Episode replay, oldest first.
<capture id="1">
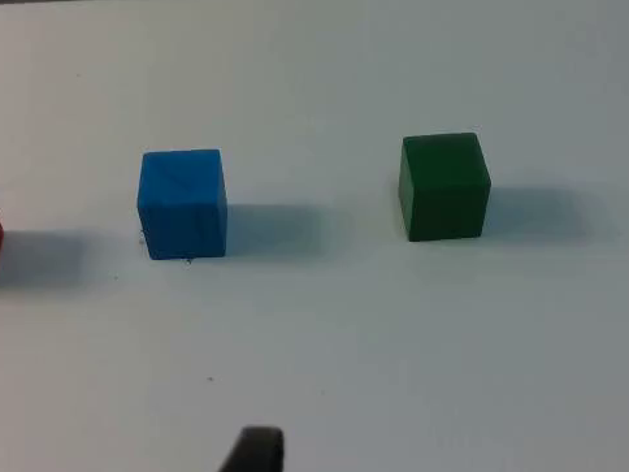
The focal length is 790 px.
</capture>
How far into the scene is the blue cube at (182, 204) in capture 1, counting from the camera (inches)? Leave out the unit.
19.0
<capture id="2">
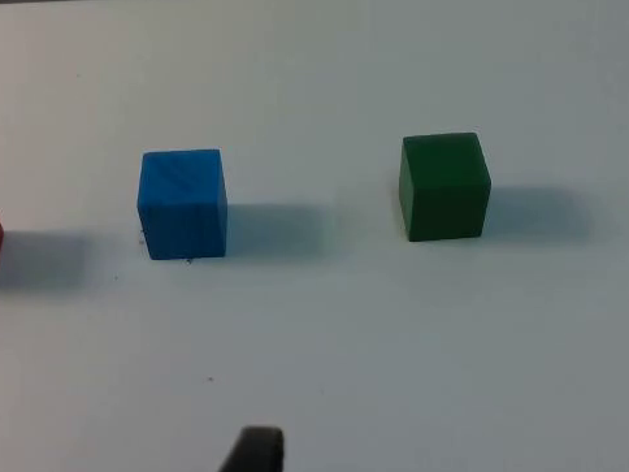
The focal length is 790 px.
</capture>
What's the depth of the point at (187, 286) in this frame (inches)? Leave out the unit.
19.8
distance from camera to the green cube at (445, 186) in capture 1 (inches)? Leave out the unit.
19.3
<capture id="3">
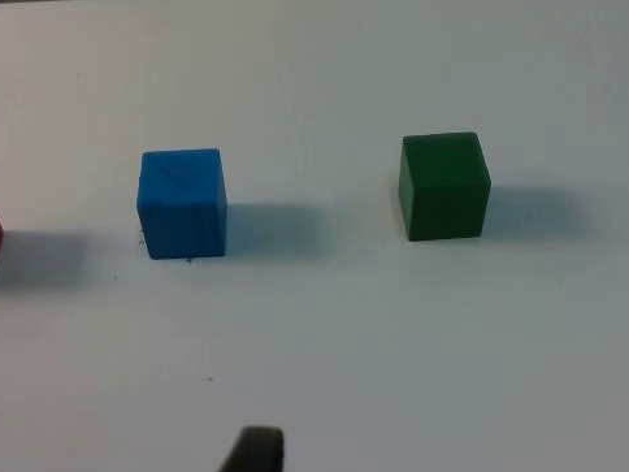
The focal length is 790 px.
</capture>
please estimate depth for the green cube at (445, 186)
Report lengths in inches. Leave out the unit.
19.3
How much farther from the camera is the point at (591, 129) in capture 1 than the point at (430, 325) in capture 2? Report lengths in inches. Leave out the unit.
4.8
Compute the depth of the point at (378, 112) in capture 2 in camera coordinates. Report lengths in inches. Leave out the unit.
24.3
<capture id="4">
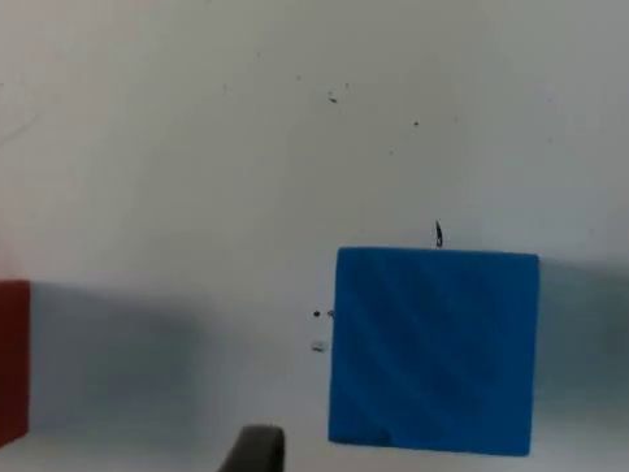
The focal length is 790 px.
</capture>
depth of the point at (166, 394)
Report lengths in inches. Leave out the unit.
9.8
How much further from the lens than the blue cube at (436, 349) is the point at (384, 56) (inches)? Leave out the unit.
2.2
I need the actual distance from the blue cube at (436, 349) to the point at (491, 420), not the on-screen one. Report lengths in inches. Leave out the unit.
0.8
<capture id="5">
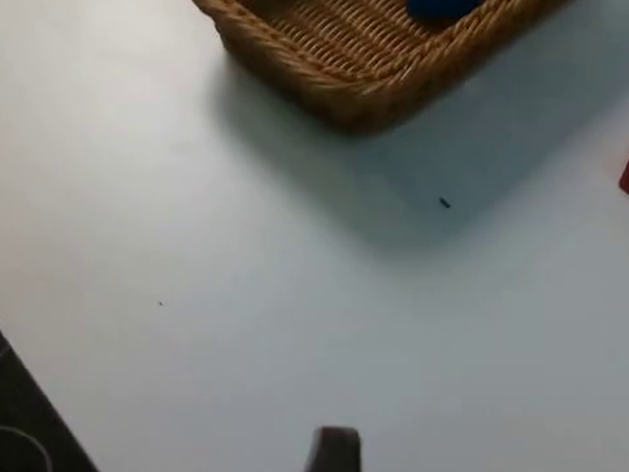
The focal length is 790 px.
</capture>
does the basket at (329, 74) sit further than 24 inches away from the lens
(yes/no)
no
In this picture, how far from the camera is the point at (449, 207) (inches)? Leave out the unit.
19.0
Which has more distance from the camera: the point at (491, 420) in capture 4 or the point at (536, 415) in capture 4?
point at (536, 415) in capture 4
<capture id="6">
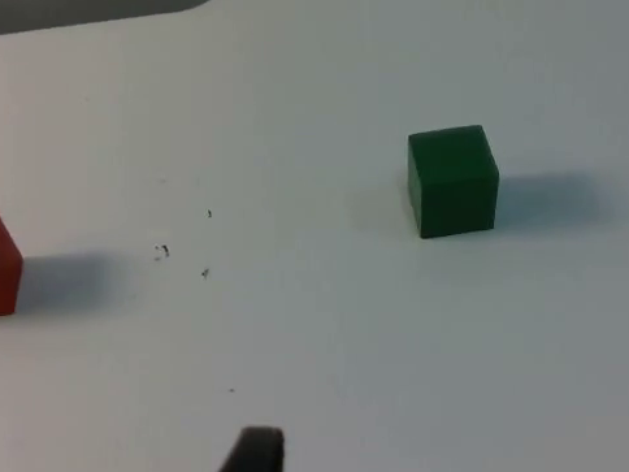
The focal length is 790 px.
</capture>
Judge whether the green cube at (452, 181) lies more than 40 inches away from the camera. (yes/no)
no
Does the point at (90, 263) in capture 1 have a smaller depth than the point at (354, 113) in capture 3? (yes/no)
yes
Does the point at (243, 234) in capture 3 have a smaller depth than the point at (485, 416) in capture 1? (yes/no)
no
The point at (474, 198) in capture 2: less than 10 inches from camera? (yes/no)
no
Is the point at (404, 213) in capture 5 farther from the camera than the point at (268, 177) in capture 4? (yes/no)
yes
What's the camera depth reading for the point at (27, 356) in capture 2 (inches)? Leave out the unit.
18.4
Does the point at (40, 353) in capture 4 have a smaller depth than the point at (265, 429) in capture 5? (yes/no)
yes
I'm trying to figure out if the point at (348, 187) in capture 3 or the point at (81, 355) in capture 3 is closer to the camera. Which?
point at (81, 355) in capture 3
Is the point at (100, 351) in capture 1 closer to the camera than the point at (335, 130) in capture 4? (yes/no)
no
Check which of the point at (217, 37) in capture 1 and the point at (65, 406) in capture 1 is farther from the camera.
point at (217, 37) in capture 1
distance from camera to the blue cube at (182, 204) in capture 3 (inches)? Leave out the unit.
19.0
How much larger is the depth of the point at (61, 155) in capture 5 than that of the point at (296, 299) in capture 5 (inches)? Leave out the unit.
2.6
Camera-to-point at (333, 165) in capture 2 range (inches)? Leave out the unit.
22.7
